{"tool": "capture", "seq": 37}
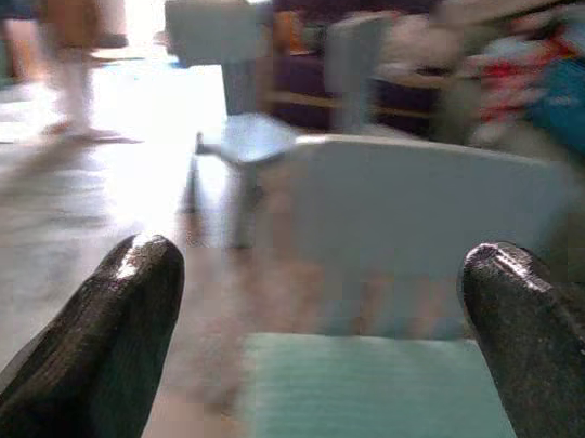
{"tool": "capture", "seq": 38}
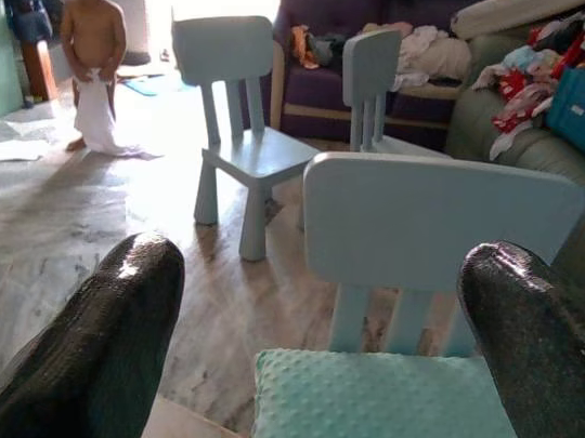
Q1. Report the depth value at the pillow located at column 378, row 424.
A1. 48.2 cm or so.

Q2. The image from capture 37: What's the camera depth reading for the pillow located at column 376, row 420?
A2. Roughly 48.3 cm from the viewpoint.

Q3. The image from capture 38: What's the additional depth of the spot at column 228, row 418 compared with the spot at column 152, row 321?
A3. 76.8 cm.

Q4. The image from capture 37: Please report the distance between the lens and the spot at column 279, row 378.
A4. Maybe 51.2 cm.

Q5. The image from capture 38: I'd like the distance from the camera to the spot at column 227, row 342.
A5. That's 97.7 cm.

